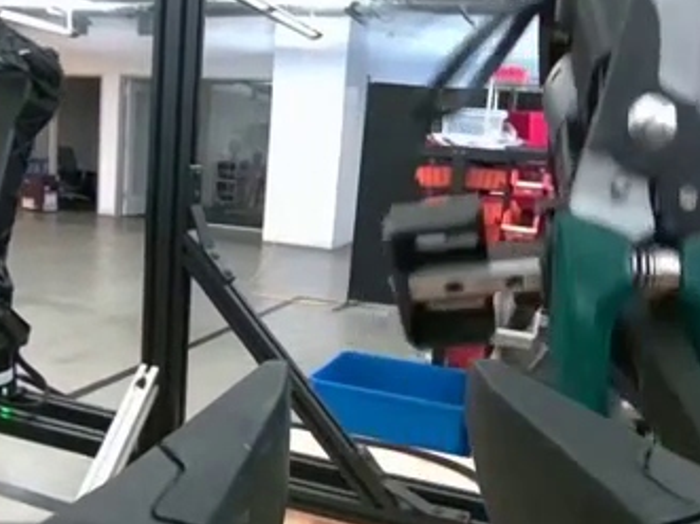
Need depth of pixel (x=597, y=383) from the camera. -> 20.0cm
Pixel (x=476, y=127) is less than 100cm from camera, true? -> nope
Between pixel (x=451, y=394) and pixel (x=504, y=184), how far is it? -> 78.5cm
